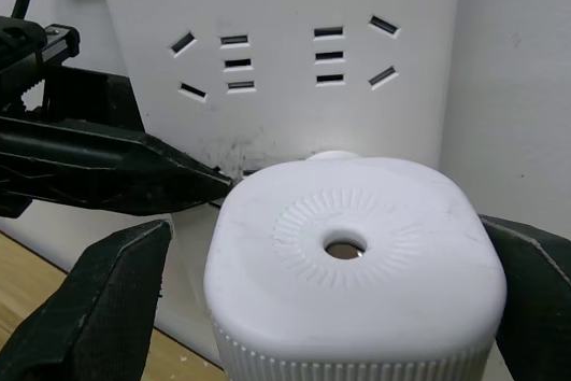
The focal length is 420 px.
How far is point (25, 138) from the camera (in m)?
0.124
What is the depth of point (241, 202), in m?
0.091
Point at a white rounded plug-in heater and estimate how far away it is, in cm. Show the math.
Pixel: (356, 279)
Edges: (208, 301), (503, 301)
Apparent span = 503 − 208 = 295 px
Physical span ≈ 5.0 cm
Distance from the camera = focal length × physical span / apparent span = 420 × 5.0 / 295 = 7.1 cm
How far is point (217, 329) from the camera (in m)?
0.073
